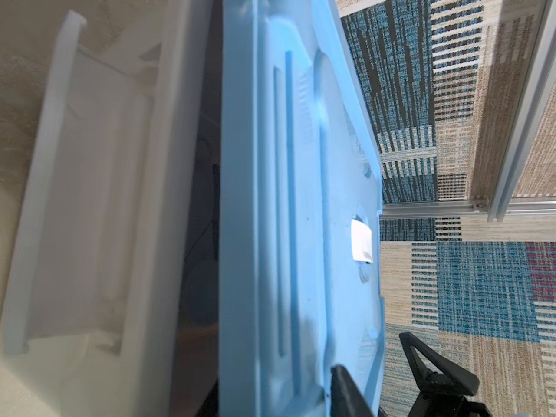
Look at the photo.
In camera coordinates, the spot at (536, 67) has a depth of 363 mm.
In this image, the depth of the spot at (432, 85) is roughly 488 mm.
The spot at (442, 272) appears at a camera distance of 743 mm.
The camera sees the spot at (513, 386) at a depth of 592 mm.
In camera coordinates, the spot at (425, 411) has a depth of 299 mm.
